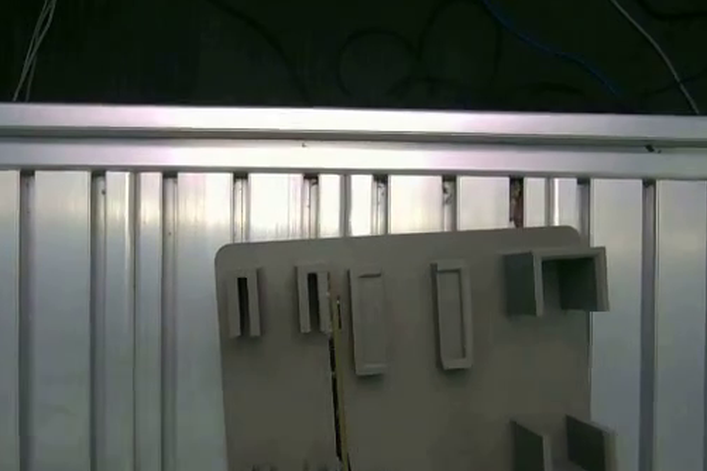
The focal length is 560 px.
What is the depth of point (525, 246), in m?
0.315
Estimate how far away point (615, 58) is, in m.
1.180
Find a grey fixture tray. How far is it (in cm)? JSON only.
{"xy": [462, 384], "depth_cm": 31.3}
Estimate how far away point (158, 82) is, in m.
1.125
